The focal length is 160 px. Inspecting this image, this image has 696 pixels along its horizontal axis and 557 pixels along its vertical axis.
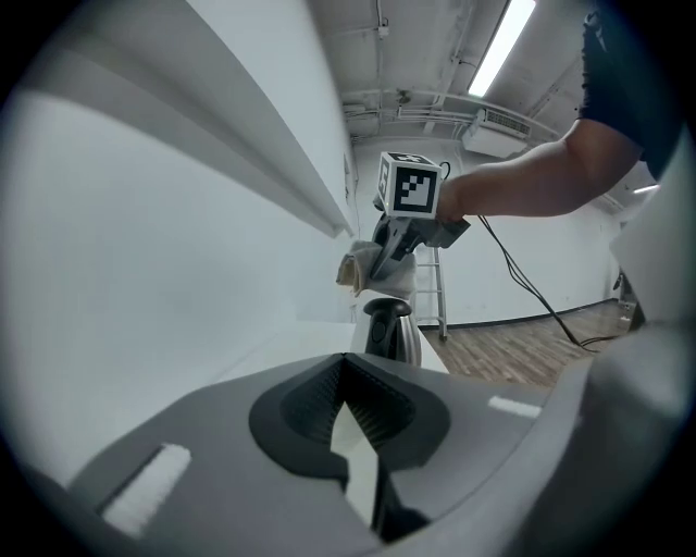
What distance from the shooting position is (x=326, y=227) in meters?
1.356

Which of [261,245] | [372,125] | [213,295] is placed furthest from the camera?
[372,125]

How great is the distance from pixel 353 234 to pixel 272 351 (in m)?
1.860

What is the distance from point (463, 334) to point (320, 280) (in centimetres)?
223.8

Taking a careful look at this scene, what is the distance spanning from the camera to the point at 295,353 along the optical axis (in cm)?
49.5

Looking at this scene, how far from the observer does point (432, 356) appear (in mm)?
441

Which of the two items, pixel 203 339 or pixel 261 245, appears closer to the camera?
pixel 203 339

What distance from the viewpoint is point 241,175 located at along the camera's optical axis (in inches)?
15.98

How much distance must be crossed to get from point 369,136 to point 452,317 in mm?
3017

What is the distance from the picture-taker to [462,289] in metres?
2.118

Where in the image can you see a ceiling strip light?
(502, 44)

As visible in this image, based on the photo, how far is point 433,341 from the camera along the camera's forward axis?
6.428 feet

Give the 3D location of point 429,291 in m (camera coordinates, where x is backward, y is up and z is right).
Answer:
(-2.159, -0.190, 1.168)

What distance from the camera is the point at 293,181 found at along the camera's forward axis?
2.271 feet

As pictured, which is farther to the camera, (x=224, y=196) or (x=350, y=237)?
(x=350, y=237)

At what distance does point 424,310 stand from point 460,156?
2.582 metres

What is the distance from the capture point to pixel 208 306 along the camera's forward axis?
32.7cm

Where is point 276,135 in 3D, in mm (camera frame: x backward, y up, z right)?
(-386, 434, -211)
